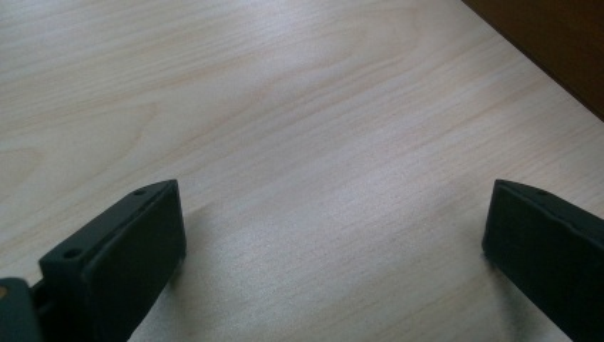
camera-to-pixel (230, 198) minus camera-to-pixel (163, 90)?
Roughly -2.0 cm.
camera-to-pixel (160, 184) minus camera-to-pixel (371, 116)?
Roughly -4.3 cm.
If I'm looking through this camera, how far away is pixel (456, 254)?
Looks like 9.7 cm.
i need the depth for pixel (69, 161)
It's roughly 11.3 cm from the lens.
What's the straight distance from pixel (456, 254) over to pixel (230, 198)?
Close to 7.6 cm.
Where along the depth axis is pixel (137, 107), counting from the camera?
Close to 12.3 cm.
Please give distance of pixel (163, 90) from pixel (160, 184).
The distance is about 6.4 cm.
